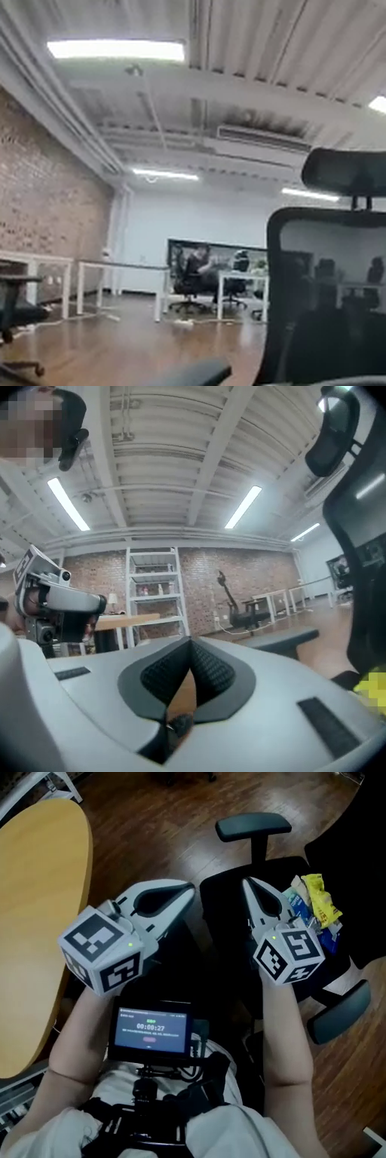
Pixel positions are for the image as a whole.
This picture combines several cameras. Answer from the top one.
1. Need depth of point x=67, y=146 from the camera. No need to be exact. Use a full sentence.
Seen from the camera, point x=67, y=146 lies at a depth of 423 cm.
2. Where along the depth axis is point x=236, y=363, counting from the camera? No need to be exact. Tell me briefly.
The camera depth at point x=236, y=363 is 196 cm.
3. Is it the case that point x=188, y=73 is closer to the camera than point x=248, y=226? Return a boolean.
true
